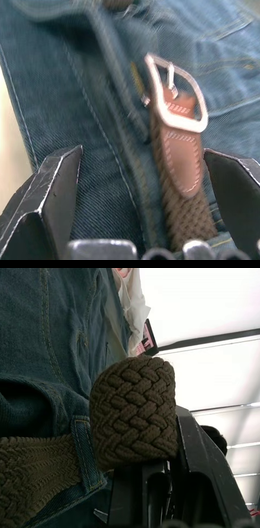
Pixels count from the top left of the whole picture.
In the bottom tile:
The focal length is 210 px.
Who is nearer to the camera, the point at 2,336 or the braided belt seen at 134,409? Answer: The braided belt seen at 134,409.
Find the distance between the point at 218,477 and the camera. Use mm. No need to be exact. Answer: 59 millimeters.
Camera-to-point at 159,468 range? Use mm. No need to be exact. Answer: 62 millimeters.
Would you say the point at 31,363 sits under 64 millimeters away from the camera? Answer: No.
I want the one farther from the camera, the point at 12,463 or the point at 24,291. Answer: The point at 24,291.
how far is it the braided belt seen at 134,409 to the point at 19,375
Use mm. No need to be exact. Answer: 101 millimeters.
